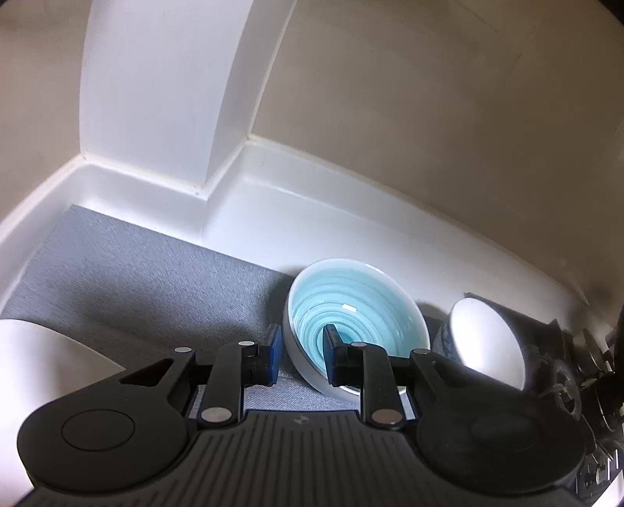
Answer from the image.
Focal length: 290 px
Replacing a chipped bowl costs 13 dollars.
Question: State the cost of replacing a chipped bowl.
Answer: 13 dollars

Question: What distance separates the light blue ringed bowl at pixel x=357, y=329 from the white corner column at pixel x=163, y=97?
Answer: 23.7 centimetres.

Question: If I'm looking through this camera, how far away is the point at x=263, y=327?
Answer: 22.2 centimetres.

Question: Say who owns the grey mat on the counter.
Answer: Can't tell from the photo.

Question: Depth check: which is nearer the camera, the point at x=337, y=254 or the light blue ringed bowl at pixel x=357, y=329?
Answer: The light blue ringed bowl at pixel x=357, y=329.

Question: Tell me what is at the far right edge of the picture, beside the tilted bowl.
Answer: It is a black gas stove.

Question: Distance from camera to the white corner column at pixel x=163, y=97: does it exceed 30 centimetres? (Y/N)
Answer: N.

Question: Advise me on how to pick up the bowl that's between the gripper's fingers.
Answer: Grip it gently by the rim.

